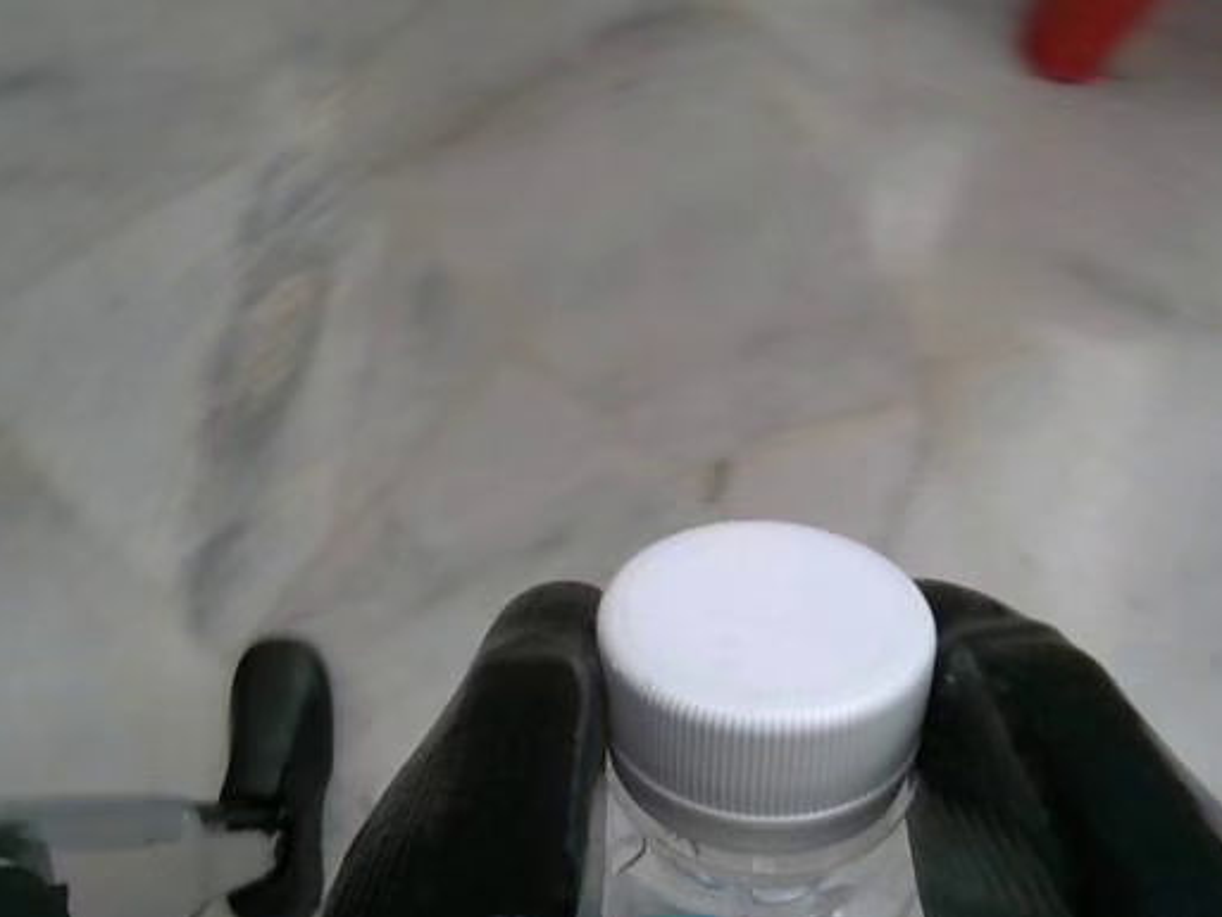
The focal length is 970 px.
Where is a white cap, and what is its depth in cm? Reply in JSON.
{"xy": [768, 649], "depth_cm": 7.8}
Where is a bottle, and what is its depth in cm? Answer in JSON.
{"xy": [820, 696], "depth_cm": 7.4}
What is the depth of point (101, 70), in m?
0.850
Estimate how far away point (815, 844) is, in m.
0.080
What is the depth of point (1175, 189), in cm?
83.4
